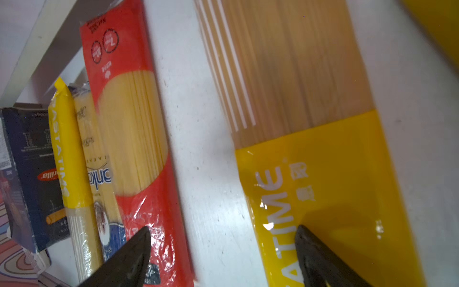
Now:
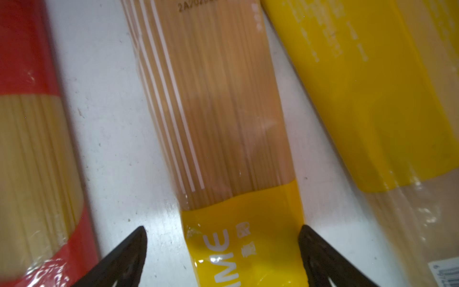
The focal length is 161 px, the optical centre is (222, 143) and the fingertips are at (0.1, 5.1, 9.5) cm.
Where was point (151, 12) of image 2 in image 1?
out of view
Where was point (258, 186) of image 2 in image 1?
[318, 120]
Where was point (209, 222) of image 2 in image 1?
[261, 159]
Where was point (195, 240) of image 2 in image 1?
[247, 178]
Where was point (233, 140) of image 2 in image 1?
[286, 74]
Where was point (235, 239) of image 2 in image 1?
[288, 179]
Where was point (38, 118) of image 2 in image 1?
[142, 88]
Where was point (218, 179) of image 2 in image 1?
[268, 115]
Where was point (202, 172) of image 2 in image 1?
[253, 108]
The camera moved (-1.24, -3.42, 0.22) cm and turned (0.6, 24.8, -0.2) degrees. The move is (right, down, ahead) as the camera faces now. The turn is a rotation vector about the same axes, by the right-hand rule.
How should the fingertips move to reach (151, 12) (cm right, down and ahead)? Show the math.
In image 1: out of view, so can't triangulate
Depth by eye ~ 9.2 cm
Right of the camera ~ -4.0 cm
Down from the camera ~ -7.0 cm
From the fingertips = (right, down, depth) - fingertips = (-4.0, -7.0, 9.2) - (0.1, 5.1, 9.5) = (-4.1, -12.1, -0.3) cm
Between the fingers? no
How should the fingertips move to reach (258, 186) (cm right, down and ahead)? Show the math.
In image 1: (318, 120)
Lens distortion: small
Corrected for the turn = (318, 120) rotated by (-0.6, -24.8, 0.2) degrees = (239, 125)
Disparity in y = 125 - 186 = -61 px
Pixels from centre = 125 - 143 = -18 px
Depth = (focal length * move down - pixels from centre * move ahead) / disparity = (161 * (-3.42) - (-18) * 0.22) / (-61) = (-550.62 - (-3.96)) / (-61) = -546.66 / (-61) = 9.0 cm
Right of the camera ~ 2.0 cm
Down from the camera ~ 2.2 cm
From the fingertips = (right, down, depth) - fingertips = (2.0, 2.2, 9.0) - (0.1, 5.1, 9.5) = (1.9, -2.9, -0.5) cm
Between the fingers? no
